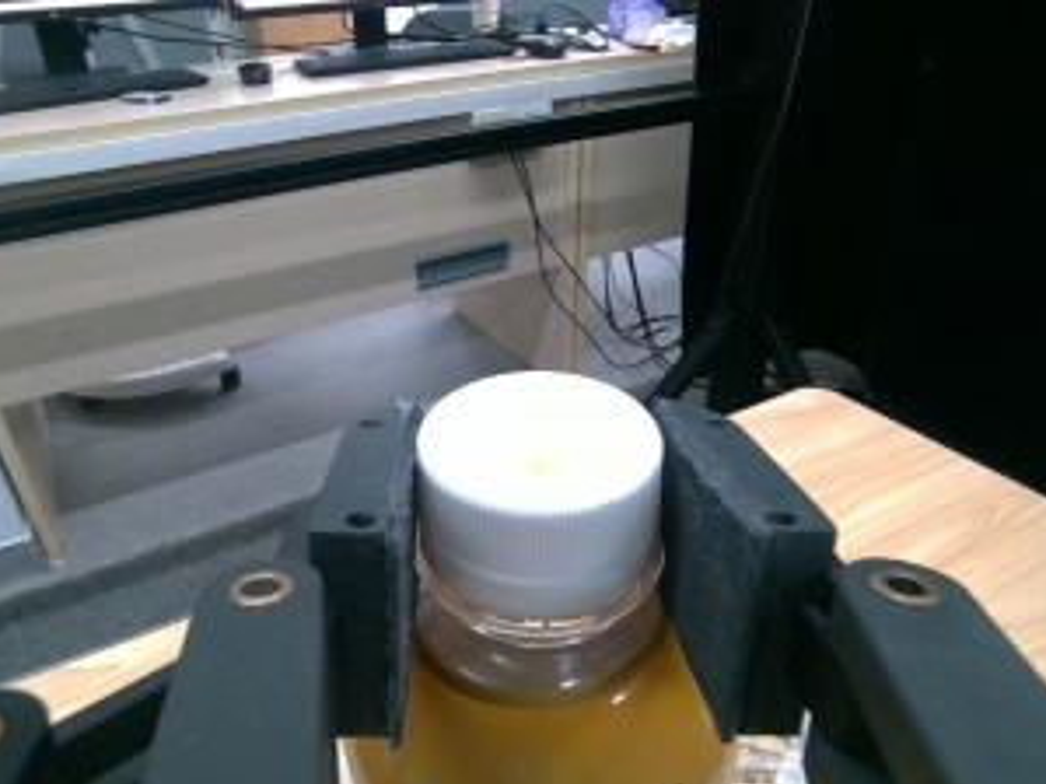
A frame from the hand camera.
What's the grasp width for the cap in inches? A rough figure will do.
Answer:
1 in
